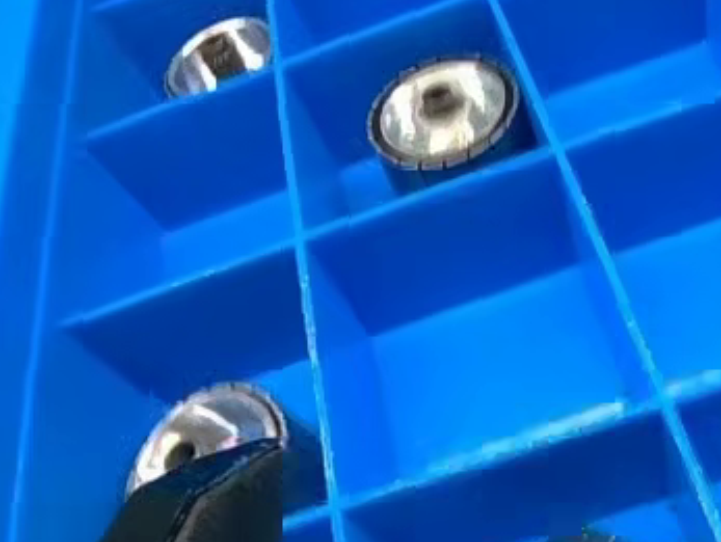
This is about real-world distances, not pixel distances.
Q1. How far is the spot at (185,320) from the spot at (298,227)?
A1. 3.0 cm

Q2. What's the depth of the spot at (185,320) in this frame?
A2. 17.1 cm

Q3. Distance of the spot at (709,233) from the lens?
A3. 16.6 cm

